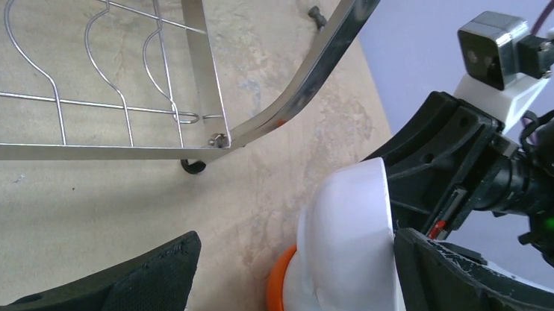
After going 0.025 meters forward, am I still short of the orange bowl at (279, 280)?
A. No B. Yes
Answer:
B
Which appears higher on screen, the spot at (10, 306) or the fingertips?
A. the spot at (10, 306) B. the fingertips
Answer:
B
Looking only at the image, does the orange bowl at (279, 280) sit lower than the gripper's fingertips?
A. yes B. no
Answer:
A
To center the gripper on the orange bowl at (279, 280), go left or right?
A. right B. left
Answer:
B
